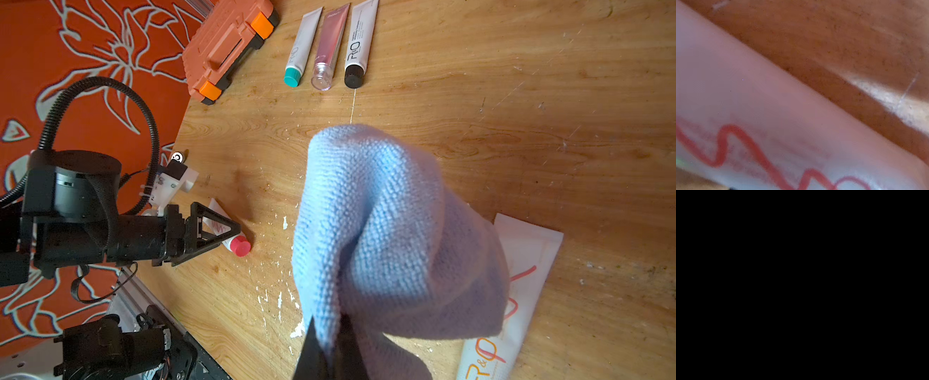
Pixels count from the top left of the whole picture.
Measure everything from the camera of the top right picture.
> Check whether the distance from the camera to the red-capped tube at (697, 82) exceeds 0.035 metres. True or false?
true
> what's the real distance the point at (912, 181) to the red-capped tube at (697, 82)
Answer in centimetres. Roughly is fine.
7
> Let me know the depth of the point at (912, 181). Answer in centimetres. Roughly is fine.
9
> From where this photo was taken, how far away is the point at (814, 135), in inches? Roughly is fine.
3
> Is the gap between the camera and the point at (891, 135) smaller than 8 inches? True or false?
true
